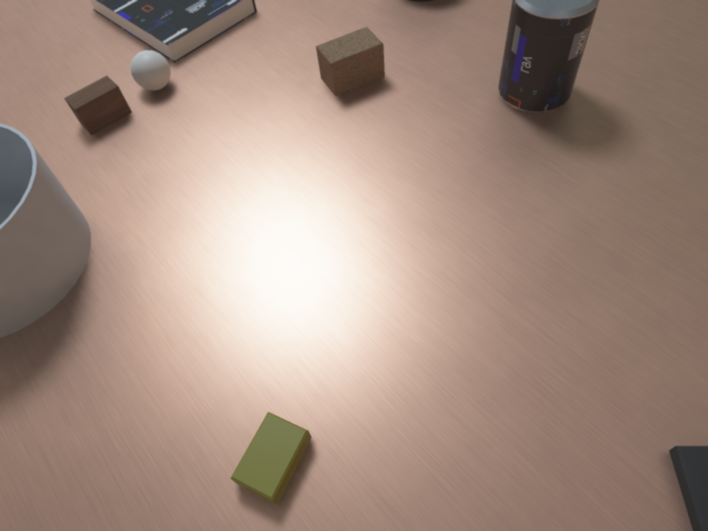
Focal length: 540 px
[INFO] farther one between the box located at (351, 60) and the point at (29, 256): The box located at (351, 60).
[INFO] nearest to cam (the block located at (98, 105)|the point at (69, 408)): The point at (69, 408).
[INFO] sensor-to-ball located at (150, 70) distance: 0.59 m.
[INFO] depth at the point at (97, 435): 0.40 m.
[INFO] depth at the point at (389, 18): 0.67 m.
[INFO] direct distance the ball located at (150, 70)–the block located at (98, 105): 0.07 m.
